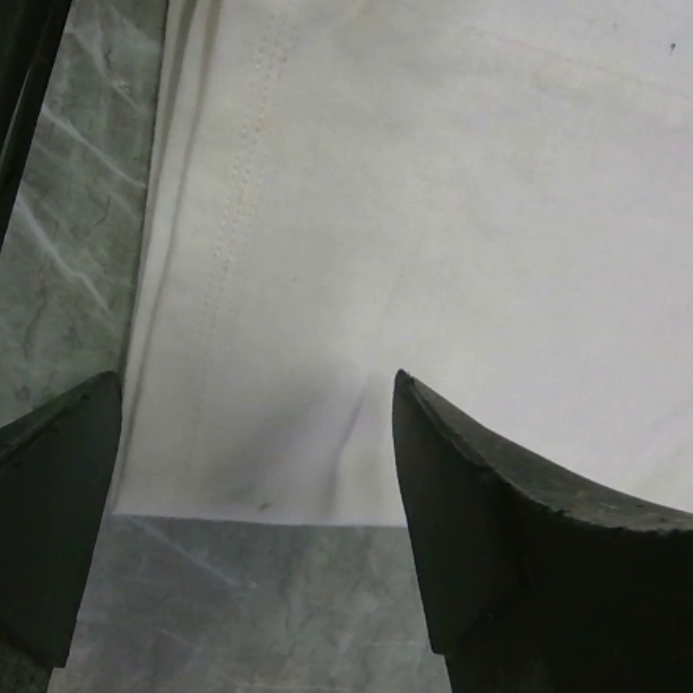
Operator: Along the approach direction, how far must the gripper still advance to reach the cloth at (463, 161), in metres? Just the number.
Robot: 0.051
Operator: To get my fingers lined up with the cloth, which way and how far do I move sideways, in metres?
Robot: right: 0.054
